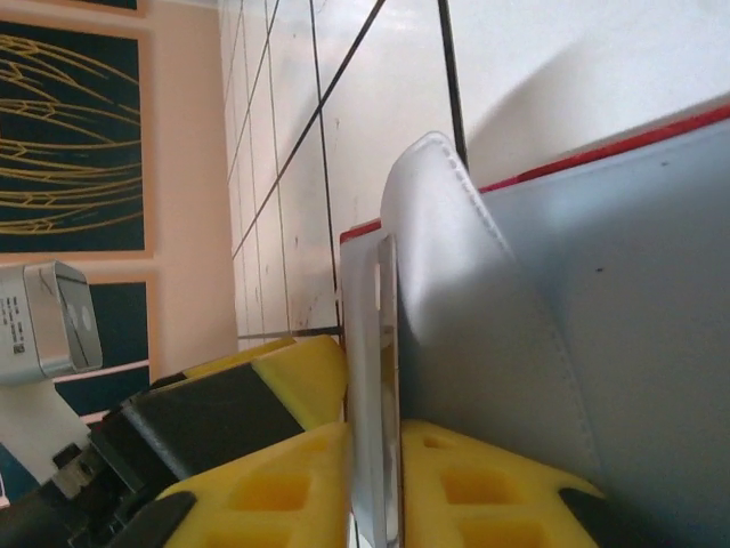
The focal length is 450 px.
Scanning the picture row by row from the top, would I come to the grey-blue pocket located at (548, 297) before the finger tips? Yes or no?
Yes
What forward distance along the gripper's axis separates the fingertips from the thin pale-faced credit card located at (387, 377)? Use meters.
About 0.013 meters
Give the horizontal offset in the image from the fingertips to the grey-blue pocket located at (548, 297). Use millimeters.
29 millimeters to the right
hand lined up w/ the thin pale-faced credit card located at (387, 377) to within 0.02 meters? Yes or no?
Yes
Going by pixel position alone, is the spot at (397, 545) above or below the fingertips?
Below
